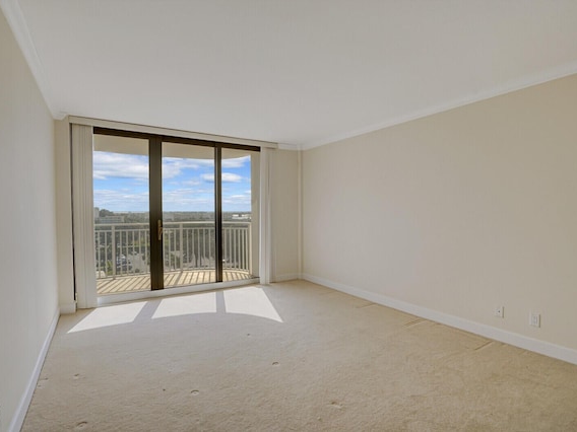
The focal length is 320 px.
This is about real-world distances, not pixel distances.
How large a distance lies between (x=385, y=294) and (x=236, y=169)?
3169 millimetres

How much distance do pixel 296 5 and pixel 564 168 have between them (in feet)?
8.24

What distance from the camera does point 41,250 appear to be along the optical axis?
2.85 metres

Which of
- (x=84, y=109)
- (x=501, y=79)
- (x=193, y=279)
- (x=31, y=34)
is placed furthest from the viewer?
(x=193, y=279)

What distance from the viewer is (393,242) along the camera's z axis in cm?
409

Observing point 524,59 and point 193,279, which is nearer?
point 524,59

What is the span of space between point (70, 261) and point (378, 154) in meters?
4.15

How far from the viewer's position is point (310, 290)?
4985mm

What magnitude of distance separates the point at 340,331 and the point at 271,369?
3.38ft

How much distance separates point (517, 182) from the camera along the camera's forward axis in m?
2.88

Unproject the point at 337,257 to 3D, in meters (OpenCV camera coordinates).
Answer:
(0.78, 0.65, 5.05)

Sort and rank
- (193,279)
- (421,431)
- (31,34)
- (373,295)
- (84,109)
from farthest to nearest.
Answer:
1. (193,279)
2. (373,295)
3. (84,109)
4. (31,34)
5. (421,431)

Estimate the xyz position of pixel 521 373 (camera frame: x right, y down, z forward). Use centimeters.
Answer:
(180, 122, 242)

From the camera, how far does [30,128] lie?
2.54 meters

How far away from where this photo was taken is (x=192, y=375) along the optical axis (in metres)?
2.47

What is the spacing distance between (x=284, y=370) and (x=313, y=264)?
3104mm

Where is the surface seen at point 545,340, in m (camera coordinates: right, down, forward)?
(2.23, 1.08, 2.72)

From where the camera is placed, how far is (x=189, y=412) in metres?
2.02

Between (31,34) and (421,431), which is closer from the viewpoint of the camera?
(421,431)

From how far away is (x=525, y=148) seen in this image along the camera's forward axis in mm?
2818

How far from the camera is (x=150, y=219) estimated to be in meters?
4.63

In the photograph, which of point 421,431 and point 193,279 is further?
point 193,279

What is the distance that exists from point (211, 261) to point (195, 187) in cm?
133
